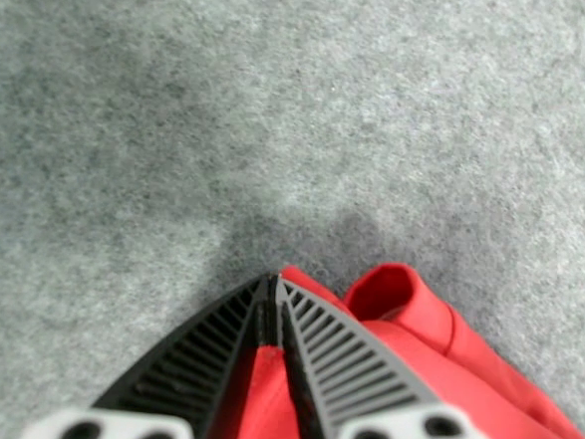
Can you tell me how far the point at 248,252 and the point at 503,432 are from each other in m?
0.103

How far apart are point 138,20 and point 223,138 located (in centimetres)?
4.6

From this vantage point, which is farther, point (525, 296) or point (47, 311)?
point (525, 296)

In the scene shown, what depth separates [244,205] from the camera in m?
0.154

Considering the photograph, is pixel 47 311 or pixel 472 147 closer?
pixel 47 311

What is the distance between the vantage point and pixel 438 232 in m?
0.172

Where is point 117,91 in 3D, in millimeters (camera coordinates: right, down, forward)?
(-56, -41, 144)

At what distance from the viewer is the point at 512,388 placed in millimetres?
161

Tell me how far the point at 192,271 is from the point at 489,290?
113 millimetres

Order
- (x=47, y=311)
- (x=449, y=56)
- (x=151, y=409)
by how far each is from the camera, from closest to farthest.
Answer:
(x=151, y=409) → (x=47, y=311) → (x=449, y=56)

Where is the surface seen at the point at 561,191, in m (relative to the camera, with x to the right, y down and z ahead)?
(0.110, -0.011, 0.187)

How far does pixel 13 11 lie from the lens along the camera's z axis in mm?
136

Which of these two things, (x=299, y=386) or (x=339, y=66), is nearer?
(x=299, y=386)

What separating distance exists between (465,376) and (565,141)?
0.353ft

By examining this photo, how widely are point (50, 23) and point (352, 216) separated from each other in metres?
0.116

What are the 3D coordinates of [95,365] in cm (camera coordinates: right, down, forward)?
(-6.1, 4.5, 14.1)

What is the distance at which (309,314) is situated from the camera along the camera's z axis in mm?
109

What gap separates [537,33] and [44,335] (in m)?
0.213

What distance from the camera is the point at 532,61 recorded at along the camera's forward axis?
185 millimetres

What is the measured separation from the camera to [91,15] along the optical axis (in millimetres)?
142

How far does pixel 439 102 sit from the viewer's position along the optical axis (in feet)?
0.572

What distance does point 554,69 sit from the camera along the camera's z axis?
188mm

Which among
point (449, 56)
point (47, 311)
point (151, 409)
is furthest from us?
point (449, 56)
